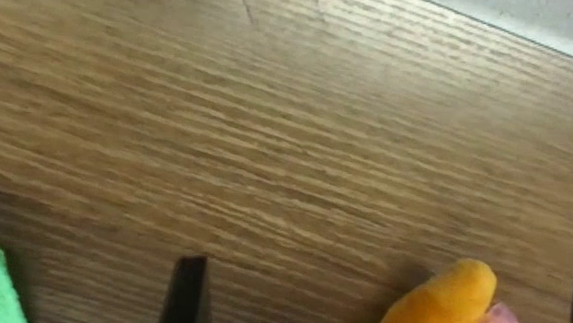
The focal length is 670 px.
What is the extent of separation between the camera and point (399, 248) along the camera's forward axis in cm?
25.6

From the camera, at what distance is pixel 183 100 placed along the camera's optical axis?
0.781 feet

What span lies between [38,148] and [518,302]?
189 millimetres

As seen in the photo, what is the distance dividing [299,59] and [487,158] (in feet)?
0.269

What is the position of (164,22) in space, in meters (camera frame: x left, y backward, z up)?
(0.042, -0.235, 0.047)

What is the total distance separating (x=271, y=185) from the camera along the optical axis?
0.808ft

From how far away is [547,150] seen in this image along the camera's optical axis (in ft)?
0.861

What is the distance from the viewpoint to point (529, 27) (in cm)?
101.8

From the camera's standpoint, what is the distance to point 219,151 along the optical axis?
9.52 inches

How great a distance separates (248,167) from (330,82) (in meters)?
0.043

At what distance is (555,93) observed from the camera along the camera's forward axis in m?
0.261

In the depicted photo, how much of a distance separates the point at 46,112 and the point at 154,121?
36 mm

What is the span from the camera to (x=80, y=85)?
230 millimetres

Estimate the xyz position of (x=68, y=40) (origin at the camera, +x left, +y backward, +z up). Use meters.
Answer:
(0.073, -0.229, 0.040)

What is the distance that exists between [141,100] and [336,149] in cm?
7.2

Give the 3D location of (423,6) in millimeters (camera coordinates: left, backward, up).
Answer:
(-50, -251, 56)

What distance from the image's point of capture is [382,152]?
25.3cm

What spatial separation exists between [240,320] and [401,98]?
10.2 cm
